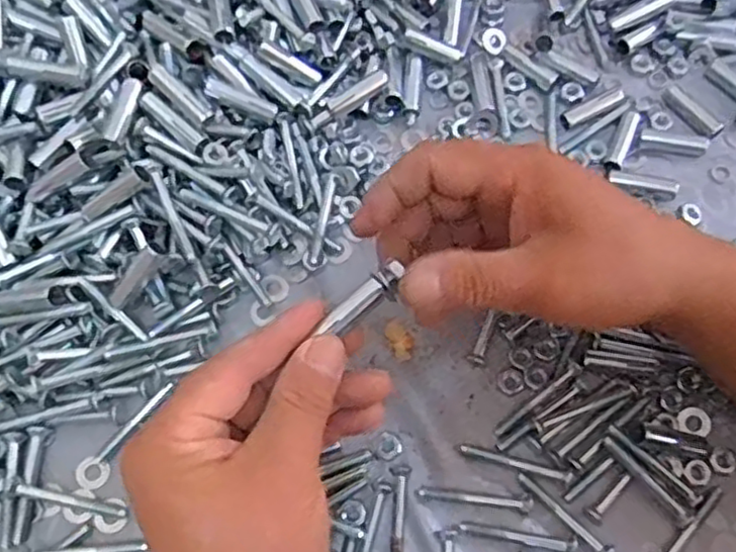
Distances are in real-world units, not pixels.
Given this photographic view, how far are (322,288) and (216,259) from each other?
2.35 inches

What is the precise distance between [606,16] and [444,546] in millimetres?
330

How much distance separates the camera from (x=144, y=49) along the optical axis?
0.422 m

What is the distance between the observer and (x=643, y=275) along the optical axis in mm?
273

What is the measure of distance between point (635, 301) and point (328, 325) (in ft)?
0.412

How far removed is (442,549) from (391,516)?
0.029 meters

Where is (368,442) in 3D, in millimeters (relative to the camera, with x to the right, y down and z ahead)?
(1, 85, 348)

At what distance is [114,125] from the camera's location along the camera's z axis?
38.8 centimetres

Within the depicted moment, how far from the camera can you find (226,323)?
1.258 ft

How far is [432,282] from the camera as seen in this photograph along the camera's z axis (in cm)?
27.0

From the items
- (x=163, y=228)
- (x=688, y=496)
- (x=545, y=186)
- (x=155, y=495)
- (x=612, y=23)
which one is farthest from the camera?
(x=612, y=23)

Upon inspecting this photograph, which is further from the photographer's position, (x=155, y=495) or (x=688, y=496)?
(x=688, y=496)

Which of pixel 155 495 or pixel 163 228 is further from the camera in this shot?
pixel 163 228

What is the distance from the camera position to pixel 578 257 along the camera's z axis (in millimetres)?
268

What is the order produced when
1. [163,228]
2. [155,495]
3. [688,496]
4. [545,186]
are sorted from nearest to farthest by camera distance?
[155,495] < [545,186] < [688,496] < [163,228]

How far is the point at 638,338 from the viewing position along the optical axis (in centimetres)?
35.2

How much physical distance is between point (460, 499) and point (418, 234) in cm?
13.2

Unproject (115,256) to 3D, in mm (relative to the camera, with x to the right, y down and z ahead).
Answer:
(-134, -9, 391)

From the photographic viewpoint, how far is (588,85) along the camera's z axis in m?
0.421

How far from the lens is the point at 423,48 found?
1.397 ft

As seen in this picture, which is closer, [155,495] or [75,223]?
[155,495]

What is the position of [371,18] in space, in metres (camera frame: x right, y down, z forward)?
(0.004, -0.155, 0.439)

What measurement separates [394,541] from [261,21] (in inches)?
11.51
